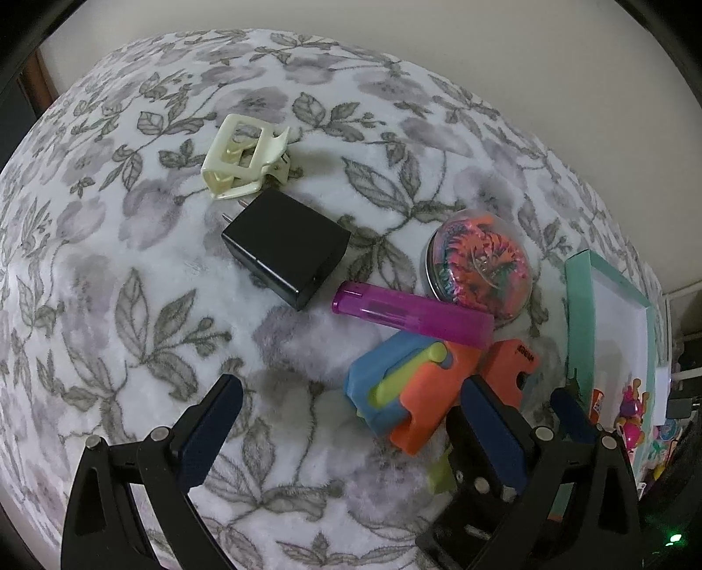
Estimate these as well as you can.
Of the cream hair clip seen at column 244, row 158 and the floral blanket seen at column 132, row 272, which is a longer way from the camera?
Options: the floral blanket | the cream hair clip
the cream hair clip
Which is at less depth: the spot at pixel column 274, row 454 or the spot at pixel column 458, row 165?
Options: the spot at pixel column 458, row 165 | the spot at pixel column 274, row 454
the spot at pixel column 274, row 454
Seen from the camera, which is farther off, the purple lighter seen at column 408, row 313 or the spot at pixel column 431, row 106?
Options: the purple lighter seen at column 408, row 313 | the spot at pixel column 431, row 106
the spot at pixel column 431, row 106
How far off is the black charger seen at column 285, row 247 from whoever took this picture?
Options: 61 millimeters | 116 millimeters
116 millimeters
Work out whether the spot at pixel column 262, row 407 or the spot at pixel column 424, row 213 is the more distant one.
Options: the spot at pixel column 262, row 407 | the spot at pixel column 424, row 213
the spot at pixel column 424, row 213
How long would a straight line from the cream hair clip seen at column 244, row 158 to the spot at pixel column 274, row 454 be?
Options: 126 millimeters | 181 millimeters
181 millimeters
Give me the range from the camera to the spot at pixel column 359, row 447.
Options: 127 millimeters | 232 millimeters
127 millimeters
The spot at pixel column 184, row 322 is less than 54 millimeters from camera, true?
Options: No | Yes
No
